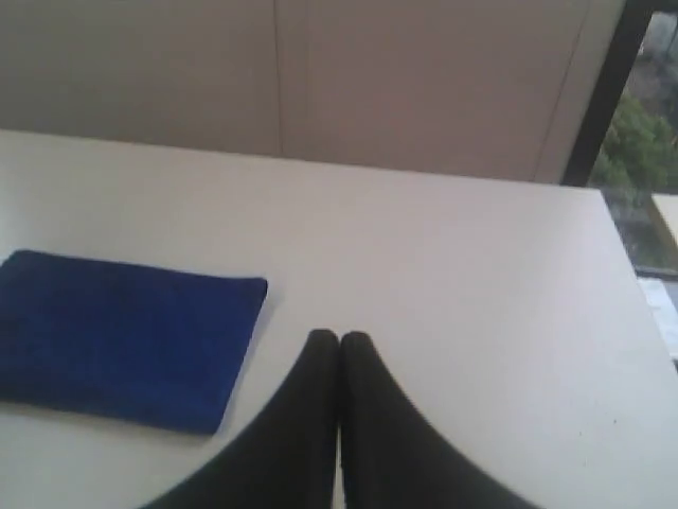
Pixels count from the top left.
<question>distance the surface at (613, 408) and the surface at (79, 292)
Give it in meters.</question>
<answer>0.553 meters</answer>
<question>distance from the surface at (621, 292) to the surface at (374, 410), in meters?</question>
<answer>0.600 meters</answer>
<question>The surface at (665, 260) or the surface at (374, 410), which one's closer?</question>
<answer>the surface at (374, 410)</answer>
